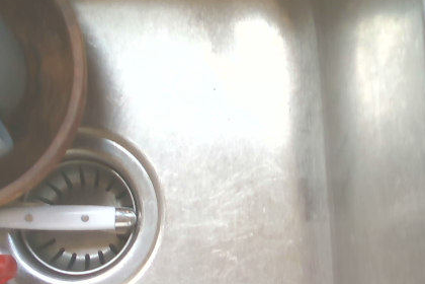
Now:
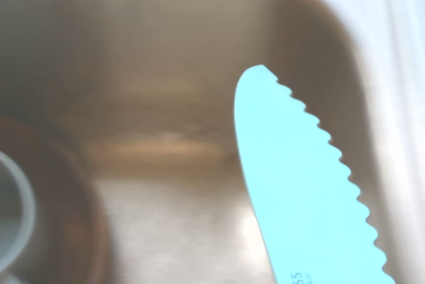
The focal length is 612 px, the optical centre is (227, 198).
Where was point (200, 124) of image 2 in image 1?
out of view
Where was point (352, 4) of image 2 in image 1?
out of view
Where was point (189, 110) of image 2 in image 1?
out of view
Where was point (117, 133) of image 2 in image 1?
out of view
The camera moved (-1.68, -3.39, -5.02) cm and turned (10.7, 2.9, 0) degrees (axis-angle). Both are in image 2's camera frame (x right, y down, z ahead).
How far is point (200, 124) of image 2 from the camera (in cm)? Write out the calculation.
Same point in image 1: out of view, so can't triangulate
Estimated depth ~ 41.6 cm
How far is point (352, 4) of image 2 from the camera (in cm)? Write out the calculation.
Same point in image 1: out of view, so can't triangulate
Estimated depth ~ 28.0 cm
